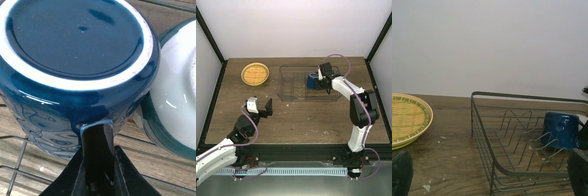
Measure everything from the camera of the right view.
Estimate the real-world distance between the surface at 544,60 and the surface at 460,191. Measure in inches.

~21.9 inches

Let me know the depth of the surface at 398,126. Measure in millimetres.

~380 millimetres

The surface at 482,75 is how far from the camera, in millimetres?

~627 millimetres

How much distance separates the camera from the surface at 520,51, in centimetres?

~62.3 centimetres

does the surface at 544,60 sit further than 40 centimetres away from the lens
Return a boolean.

true

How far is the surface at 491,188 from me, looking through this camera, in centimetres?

~29.9 centimetres

